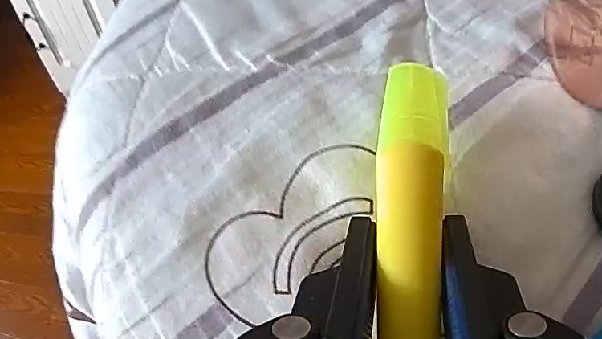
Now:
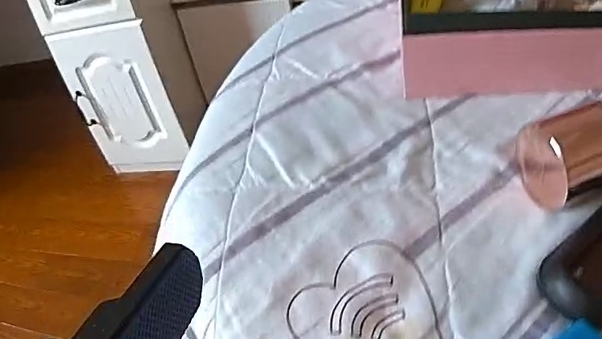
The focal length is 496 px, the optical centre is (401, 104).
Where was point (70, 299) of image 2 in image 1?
[19, 239]
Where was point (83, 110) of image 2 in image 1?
[31, 34]
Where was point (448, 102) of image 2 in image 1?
out of view
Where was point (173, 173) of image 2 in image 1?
hidden
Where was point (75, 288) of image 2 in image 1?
[24, 227]
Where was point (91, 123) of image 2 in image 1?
[39, 47]
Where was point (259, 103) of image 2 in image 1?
out of view
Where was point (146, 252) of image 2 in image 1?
hidden
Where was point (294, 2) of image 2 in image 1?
out of view
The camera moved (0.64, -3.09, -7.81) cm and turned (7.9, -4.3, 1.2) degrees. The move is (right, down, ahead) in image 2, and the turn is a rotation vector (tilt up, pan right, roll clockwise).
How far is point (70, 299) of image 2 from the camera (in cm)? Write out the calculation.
Same point in image 1: (19, 239)
Lens distortion: too large to triangulate
Estimated depth ≈ 92.8 cm
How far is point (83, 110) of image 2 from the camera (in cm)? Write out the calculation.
Same point in image 1: (31, 34)
Lens distortion: too large to triangulate
Estimated depth ≈ 108.0 cm
